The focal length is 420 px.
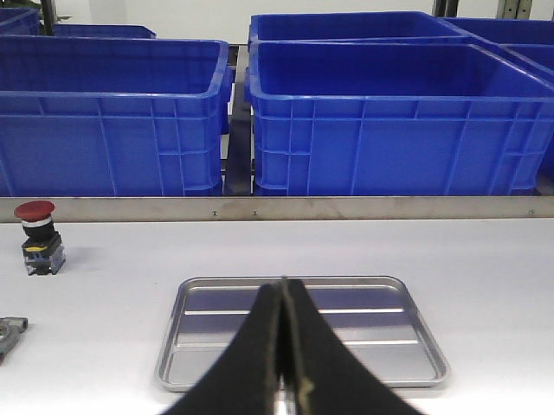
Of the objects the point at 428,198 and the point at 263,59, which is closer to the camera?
the point at 428,198

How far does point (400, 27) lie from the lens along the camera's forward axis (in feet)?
3.091

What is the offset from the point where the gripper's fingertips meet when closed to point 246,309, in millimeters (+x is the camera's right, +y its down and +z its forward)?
(-34, 78, 299)

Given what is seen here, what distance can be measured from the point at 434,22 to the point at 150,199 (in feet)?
2.186

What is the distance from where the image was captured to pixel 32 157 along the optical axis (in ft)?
1.813

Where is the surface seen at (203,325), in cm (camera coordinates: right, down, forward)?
(-7.2, 11.9, 39.9)

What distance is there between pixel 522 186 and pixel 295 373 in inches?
23.92

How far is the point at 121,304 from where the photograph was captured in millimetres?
427

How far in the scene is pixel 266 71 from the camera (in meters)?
0.751

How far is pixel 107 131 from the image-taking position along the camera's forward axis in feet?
1.742

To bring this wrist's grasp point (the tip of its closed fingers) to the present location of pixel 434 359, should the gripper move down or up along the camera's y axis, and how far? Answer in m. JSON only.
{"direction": "down", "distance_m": 0.104}

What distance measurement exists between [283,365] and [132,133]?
1.608ft

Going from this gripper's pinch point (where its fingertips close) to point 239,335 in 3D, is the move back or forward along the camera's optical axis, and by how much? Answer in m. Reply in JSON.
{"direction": "back", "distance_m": 0.031}

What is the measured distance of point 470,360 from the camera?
0.365 m

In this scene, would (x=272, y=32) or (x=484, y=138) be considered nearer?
(x=484, y=138)

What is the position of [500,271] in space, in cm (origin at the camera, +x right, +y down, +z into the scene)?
(24.7, 8.2, 48.0)

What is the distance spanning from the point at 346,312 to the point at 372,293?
1.64 inches

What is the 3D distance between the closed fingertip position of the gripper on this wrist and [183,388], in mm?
255

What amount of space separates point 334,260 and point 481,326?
16.5cm

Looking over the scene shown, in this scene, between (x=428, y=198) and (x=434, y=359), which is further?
(x=428, y=198)

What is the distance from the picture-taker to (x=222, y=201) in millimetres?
574

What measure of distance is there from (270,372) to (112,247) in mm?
498

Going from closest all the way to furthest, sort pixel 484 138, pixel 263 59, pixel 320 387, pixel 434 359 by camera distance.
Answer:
pixel 320 387 < pixel 434 359 < pixel 484 138 < pixel 263 59

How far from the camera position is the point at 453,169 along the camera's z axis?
565mm

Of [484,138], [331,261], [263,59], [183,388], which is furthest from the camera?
[263,59]

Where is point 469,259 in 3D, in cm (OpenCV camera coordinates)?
(22.2, 7.2, 50.2)

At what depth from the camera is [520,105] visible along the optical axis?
1.710 ft
